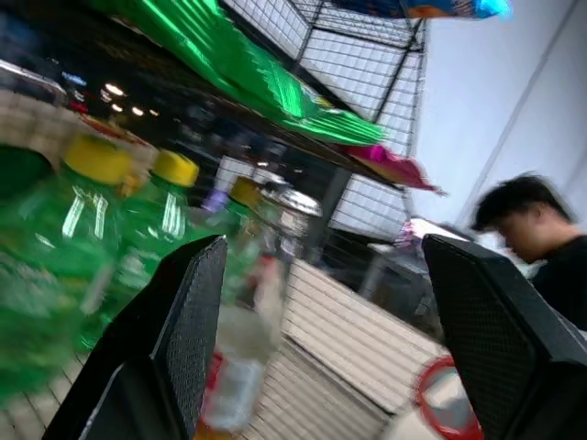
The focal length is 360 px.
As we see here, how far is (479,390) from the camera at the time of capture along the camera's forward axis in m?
0.07

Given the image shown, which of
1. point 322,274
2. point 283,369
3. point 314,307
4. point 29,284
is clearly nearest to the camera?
point 29,284

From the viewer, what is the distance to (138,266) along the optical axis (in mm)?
241

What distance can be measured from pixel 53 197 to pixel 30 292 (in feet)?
0.16

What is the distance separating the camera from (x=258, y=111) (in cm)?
11.1

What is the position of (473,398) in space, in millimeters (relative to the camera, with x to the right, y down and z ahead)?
(37, 38, 75)

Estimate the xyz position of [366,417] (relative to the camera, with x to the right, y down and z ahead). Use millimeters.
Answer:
(65, 182, 330)

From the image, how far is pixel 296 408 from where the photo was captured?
1.007 ft

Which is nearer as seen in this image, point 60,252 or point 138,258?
point 60,252

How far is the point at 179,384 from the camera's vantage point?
0.211 feet

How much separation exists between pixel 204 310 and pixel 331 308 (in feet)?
1.65

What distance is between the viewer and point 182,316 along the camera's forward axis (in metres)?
0.07

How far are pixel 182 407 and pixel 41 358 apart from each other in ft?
0.60

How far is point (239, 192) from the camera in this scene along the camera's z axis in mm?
293

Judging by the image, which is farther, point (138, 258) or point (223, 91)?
point (138, 258)

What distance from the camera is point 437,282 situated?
9.3 cm

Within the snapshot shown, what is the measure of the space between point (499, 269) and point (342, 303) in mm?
548
